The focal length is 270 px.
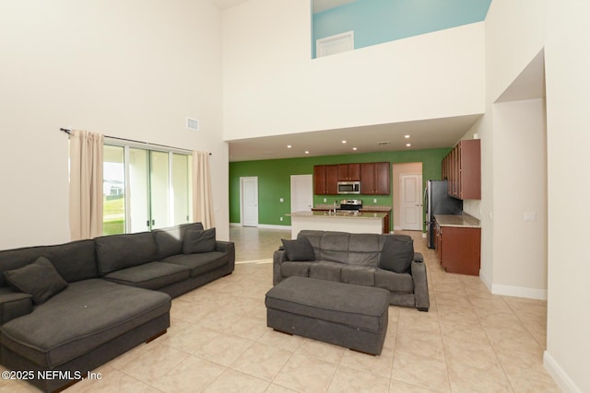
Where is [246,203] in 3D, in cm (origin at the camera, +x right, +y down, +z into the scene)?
(-200, 31, 1101)

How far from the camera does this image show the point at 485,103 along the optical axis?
4.14 m

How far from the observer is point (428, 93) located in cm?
447

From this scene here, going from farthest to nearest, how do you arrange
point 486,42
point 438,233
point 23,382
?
point 438,233, point 486,42, point 23,382

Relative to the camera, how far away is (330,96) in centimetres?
517

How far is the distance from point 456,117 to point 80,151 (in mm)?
5669

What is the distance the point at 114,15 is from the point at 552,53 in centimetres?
543

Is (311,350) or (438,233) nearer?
(311,350)

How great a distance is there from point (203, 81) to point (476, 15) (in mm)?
5720

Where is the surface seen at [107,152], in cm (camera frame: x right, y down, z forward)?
(-293, -69, 415)

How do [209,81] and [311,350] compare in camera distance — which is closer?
[311,350]

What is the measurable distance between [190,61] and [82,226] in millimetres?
3665

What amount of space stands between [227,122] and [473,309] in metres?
5.68

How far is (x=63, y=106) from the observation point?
3457mm

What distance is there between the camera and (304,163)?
9852 mm

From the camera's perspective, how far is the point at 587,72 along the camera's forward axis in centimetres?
169

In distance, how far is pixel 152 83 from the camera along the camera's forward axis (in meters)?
4.61

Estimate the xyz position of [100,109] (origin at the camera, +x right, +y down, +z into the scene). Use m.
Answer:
(-2.83, -1.27, 3.86)

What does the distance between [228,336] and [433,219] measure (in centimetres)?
548

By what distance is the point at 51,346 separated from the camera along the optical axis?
186cm

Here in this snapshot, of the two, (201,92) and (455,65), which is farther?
(201,92)

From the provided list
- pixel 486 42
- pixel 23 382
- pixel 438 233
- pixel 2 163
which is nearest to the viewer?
pixel 23 382

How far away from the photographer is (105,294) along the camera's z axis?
2.65 m
